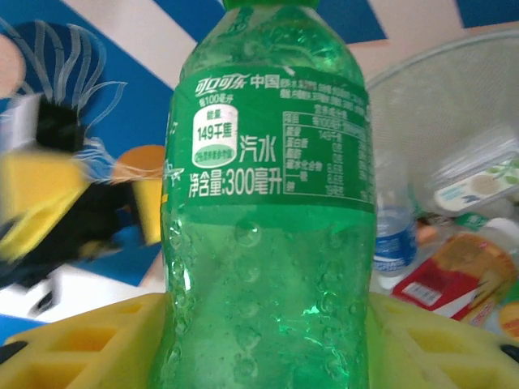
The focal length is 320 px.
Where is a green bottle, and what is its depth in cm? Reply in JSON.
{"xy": [269, 226], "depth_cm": 6.8}
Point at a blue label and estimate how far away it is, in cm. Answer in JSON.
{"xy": [395, 250], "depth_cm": 32.8}
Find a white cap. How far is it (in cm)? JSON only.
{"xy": [503, 224], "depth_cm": 27.4}
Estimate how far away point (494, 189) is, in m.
0.29
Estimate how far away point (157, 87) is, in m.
0.64
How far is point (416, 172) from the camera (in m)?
0.37
